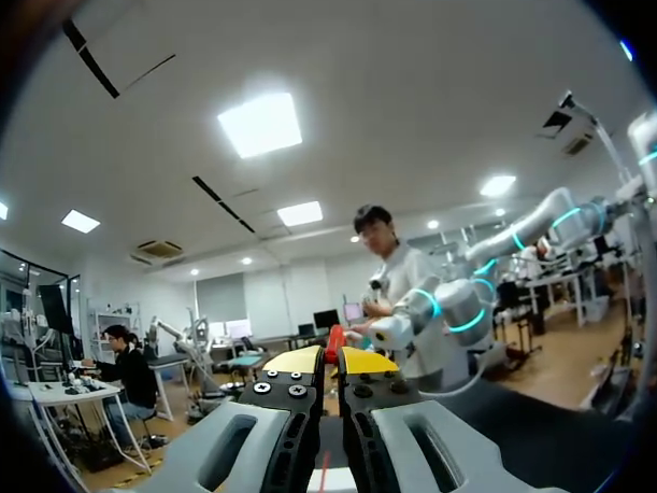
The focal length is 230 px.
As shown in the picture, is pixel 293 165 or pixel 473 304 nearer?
pixel 473 304

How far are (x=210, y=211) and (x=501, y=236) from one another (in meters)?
3.01

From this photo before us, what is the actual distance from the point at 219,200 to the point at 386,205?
8.328 feet

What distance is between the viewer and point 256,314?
511.4cm

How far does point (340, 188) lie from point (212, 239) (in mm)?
2289

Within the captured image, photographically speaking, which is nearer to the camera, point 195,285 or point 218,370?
point 218,370

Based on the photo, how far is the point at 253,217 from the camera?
124.64 inches

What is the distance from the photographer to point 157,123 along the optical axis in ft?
3.94

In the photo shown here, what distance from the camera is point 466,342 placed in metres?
0.45

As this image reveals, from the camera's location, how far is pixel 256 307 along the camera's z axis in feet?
16.90

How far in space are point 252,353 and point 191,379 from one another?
2171mm

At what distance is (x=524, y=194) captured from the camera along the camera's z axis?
414.2 centimetres

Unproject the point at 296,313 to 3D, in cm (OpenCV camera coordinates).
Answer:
(-74.4, 153.9, 503.8)

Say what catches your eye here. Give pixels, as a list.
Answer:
- red tape [333,343]

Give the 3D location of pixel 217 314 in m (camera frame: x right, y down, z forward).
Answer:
(-2.860, 1.745, 5.197)

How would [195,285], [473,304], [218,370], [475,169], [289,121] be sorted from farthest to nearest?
[195,285] > [218,370] > [475,169] > [289,121] > [473,304]

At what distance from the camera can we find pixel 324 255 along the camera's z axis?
5285 millimetres

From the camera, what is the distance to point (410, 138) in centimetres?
209.6
